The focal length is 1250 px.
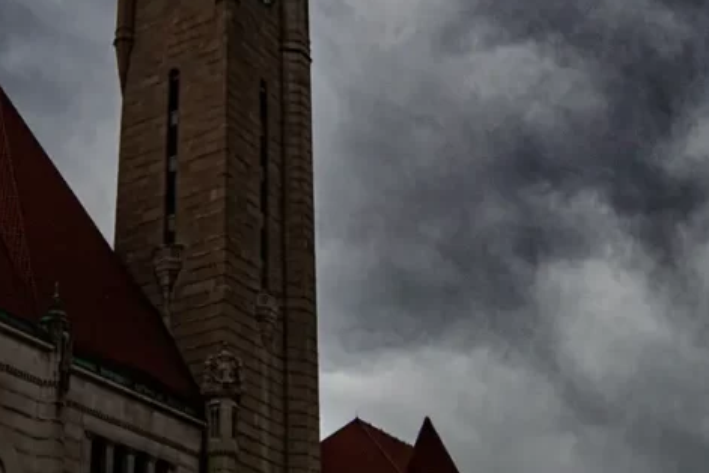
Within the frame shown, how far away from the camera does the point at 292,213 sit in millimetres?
49459

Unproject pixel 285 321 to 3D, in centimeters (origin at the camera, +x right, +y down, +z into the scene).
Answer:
(-262, 321, 4712)

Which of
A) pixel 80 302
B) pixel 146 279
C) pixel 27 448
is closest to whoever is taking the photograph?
pixel 27 448

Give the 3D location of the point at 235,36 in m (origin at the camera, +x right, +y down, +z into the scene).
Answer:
(-4.67, -7.81, 49.01)

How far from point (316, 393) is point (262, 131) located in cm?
1076

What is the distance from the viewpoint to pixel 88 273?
40627 millimetres

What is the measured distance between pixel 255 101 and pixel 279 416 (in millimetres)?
12688

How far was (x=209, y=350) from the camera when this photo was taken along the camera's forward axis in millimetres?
42909

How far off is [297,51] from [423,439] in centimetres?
1738

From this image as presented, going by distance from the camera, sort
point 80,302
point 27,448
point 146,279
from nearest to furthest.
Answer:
point 27,448, point 80,302, point 146,279

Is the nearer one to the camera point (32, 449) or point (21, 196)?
point (32, 449)

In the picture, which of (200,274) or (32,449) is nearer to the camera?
(32,449)

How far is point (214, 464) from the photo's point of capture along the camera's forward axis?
40342mm

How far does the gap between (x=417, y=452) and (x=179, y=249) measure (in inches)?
587

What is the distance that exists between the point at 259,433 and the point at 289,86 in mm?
15720

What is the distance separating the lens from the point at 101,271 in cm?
4178

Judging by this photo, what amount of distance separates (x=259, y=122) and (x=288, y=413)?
1174 centimetres

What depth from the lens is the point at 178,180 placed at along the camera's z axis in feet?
154

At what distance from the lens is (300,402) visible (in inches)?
1801

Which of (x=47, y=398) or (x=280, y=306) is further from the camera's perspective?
(x=280, y=306)

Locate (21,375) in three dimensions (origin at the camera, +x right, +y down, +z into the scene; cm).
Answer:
(-900, 377, 3306)

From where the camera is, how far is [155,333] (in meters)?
42.6

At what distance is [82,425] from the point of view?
3495cm
